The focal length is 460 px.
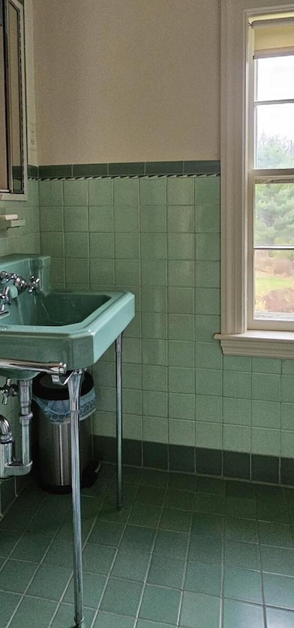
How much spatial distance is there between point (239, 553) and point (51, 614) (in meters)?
0.65

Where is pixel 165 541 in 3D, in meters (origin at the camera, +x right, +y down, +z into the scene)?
(0.06, 0.80, 1.81)

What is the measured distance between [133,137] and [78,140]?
0.84ft

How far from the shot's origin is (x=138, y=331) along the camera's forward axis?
2096 millimetres

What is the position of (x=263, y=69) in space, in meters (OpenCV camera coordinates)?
(0.49, -1.04, 1.80)

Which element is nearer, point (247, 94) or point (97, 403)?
point (247, 94)

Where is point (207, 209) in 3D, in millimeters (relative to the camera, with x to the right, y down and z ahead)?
(257, -449, 1894)

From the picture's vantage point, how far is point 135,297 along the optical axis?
2.05m

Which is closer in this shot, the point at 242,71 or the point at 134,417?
the point at 242,71

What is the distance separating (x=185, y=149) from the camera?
1.85 meters

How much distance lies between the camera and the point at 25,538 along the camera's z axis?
181 cm

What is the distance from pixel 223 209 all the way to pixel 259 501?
1.20 meters

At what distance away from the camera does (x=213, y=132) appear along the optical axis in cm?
181

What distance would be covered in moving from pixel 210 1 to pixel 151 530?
208cm

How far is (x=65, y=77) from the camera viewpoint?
6.17 feet

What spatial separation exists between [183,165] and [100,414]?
3.99ft

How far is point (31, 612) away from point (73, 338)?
34.5 inches

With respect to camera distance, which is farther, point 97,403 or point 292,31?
point 97,403

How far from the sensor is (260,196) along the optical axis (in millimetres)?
1920

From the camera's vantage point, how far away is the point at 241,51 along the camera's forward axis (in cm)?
170

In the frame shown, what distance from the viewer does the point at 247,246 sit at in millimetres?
1926
